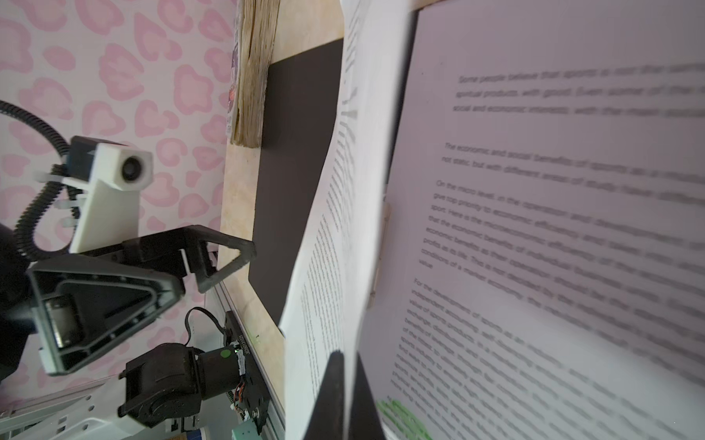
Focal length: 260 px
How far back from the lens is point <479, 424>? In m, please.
0.144 metres
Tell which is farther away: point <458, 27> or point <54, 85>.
point <54, 85>
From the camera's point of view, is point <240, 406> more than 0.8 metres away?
nope
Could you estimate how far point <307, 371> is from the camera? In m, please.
0.193 metres
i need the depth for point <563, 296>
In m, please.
0.113 metres
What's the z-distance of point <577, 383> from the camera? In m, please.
0.112 metres
